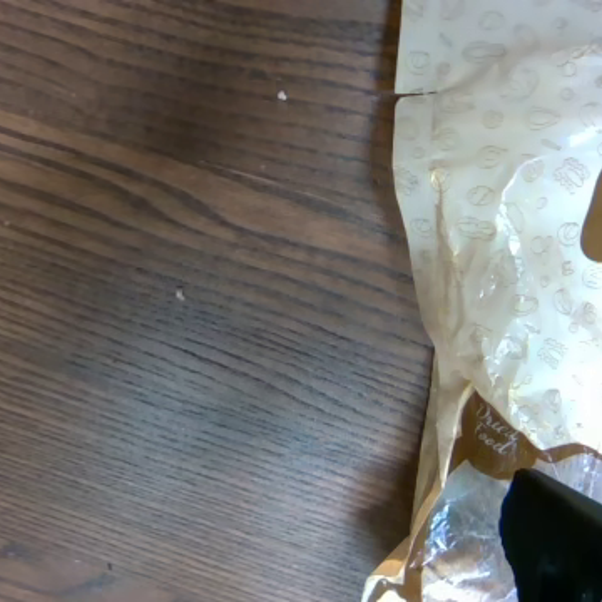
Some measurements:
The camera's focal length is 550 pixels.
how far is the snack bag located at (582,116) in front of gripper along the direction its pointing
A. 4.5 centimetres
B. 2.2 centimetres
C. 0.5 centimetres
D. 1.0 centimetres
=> A. 4.5 centimetres
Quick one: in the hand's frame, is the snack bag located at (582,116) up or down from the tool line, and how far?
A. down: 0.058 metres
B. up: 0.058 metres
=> B. up: 0.058 metres
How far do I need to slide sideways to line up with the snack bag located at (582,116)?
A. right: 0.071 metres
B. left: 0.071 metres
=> A. right: 0.071 metres
